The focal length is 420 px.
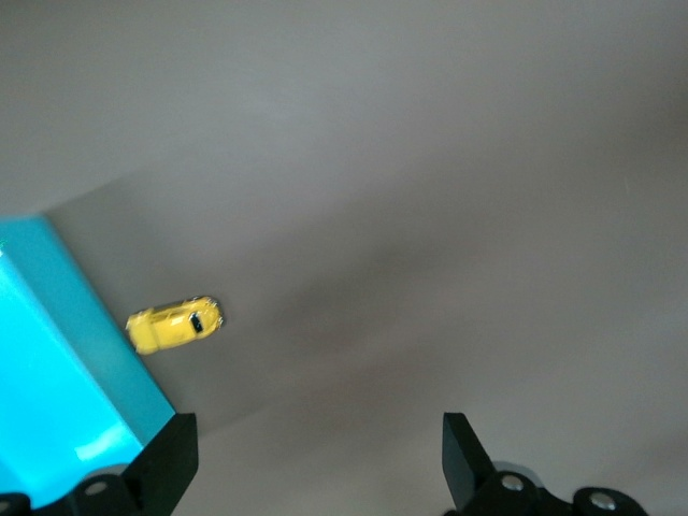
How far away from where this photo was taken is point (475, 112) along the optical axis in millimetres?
461

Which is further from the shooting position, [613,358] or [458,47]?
[613,358]

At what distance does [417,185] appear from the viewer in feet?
1.57

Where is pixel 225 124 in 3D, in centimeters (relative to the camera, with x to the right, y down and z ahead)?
(-12.9, -14.7, 43.9)

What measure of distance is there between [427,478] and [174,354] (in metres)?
0.39

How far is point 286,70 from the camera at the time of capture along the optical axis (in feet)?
1.41

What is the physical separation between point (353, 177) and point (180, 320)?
0.834 feet

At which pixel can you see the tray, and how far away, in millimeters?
[48, 366], 492 millimeters

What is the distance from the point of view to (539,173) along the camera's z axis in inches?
19.17

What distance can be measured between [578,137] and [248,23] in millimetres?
385

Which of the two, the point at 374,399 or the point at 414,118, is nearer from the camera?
the point at 414,118

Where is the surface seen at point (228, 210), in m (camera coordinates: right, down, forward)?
(-0.133, -0.059, 0.465)

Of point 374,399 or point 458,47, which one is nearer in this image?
point 458,47

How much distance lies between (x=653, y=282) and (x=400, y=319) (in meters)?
0.34

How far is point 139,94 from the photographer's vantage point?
42.3 centimetres

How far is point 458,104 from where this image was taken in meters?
0.46

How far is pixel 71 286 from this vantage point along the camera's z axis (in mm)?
451

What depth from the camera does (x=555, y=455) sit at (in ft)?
1.98
